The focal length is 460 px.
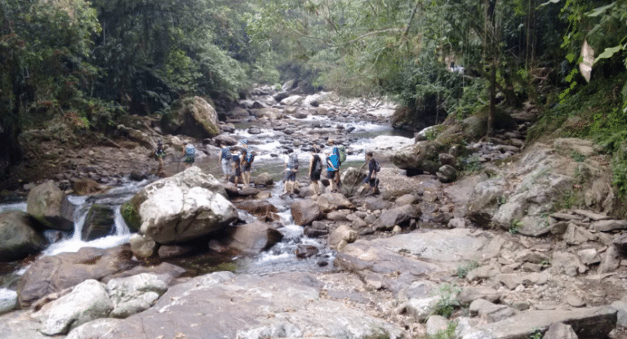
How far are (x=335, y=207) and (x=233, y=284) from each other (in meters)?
5.16

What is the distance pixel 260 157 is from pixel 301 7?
830 centimetres

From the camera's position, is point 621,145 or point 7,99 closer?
point 621,145

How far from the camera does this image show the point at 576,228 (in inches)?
290

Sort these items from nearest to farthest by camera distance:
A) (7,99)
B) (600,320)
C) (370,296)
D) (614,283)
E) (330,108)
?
1. (600,320)
2. (614,283)
3. (370,296)
4. (7,99)
5. (330,108)

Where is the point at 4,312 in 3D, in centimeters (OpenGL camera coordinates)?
(-513, -237, -759)

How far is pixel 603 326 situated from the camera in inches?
179

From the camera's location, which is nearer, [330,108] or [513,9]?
[513,9]

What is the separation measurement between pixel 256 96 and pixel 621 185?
38.5m

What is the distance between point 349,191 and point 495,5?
6.46 meters

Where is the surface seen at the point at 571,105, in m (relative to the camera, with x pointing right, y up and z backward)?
(6.27, 1.55, -11.09)

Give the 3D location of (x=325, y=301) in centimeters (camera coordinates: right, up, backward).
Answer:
(17, -187, -645)

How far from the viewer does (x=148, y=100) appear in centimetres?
2378

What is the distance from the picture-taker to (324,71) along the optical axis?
26.8 m

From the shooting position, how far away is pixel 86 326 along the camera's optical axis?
17.9 ft

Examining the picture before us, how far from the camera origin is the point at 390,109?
107ft

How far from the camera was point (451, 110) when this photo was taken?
18.9 m

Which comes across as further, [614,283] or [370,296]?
[370,296]

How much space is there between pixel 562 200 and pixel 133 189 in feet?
39.1

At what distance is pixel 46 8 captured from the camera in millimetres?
12070

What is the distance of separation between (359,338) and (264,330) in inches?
43.6

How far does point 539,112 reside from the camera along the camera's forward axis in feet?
44.7

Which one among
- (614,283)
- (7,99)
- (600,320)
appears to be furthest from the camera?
(7,99)
